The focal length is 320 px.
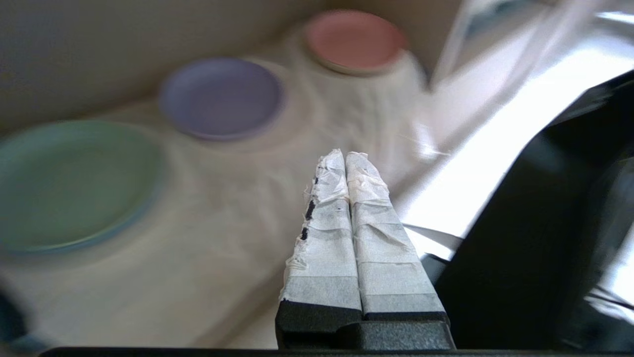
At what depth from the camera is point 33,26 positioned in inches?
16.77

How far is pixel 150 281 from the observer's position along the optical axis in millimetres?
369

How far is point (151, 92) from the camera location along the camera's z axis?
0.564 m

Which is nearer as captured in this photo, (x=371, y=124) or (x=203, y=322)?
(x=203, y=322)

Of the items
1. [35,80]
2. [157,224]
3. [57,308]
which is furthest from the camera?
[35,80]

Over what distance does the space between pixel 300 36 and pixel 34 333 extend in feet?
1.944

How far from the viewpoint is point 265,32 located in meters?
0.720

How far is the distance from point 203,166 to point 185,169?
24 millimetres

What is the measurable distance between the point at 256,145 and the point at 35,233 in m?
0.271

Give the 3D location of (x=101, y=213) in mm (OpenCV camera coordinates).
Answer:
(-247, 35, 366)

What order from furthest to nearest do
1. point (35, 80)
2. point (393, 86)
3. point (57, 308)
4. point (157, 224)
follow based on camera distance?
point (393, 86), point (35, 80), point (157, 224), point (57, 308)

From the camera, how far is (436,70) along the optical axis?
0.674 metres

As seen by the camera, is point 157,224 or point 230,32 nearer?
point 157,224

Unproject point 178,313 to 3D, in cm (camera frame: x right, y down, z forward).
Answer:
(-15.0, 14.0, 34.7)

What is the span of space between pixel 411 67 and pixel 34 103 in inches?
25.98

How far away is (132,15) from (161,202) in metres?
0.321

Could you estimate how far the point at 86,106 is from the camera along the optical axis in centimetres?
53.1

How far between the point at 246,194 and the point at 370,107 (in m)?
0.297

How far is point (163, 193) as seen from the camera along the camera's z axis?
1.319 feet

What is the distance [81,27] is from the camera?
0.463 m

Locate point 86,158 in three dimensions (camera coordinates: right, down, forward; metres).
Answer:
(-0.295, -0.032, 0.410)

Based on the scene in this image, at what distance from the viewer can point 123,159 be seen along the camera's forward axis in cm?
41.2
